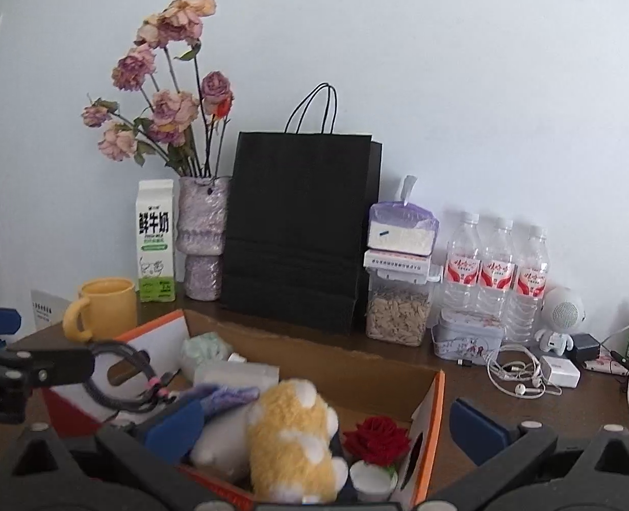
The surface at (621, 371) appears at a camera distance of 50.3 centimeters.
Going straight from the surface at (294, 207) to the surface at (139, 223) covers 29.7 centimeters.
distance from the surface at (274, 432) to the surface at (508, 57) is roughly 70.7 centimeters
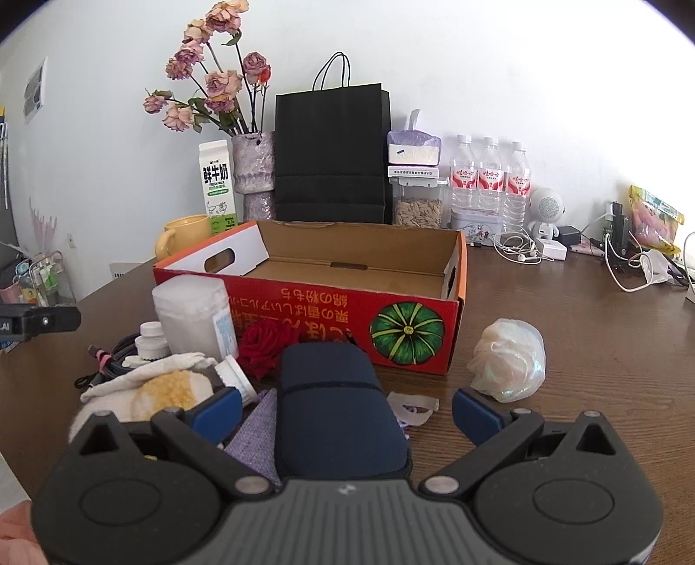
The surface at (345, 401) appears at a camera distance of 18.9 centimeters.
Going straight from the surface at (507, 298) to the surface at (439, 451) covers 27.1 centimeters.
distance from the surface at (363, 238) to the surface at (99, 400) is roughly 39.1 centimeters
